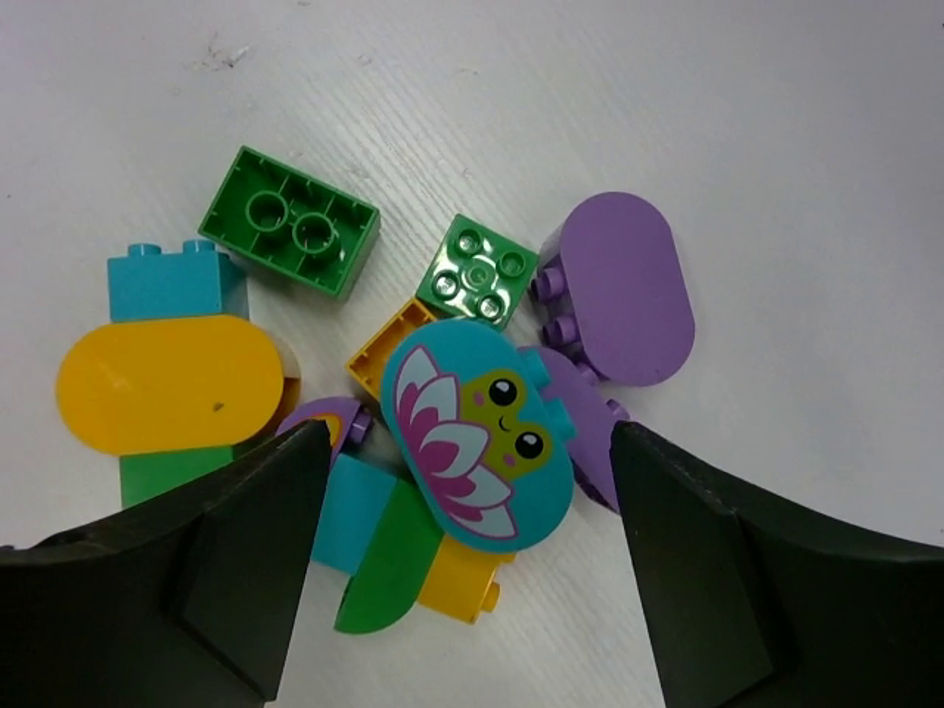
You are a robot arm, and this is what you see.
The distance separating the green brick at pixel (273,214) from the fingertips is 0.100 meters.
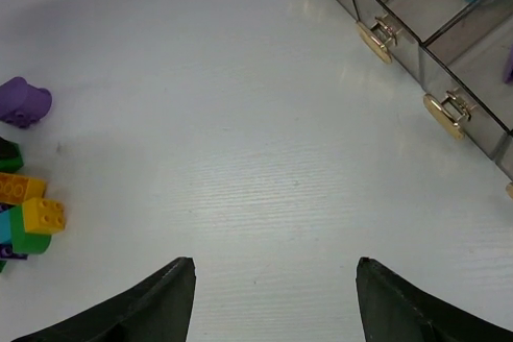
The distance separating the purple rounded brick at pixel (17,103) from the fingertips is 0.420 meters.
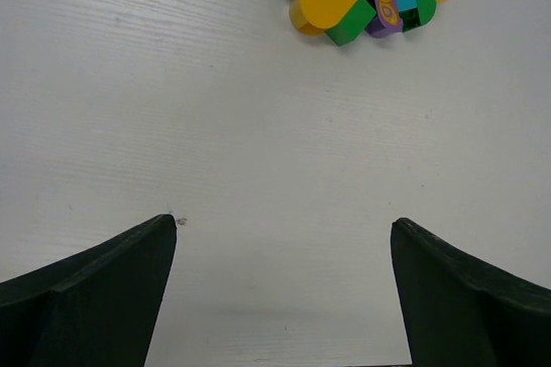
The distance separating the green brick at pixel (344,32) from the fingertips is 0.222 meters.
